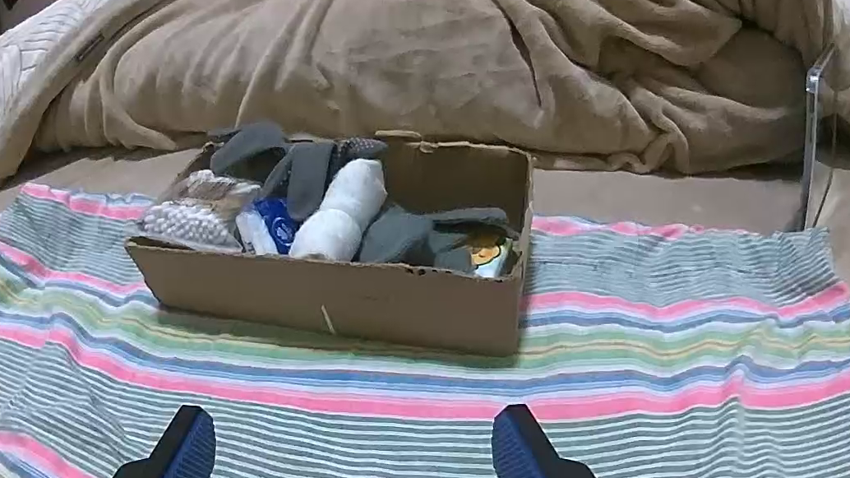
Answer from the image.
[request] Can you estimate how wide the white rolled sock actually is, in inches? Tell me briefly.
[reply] roughly 1.2 inches
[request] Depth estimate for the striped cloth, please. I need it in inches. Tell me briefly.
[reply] Roughly 9.3 inches.
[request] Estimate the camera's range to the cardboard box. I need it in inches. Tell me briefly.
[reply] 11.3 inches from the camera.
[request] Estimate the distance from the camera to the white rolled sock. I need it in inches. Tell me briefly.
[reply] Roughly 11.5 inches.
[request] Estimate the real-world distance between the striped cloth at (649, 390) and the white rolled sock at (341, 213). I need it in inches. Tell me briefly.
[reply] Close to 7.9 inches.
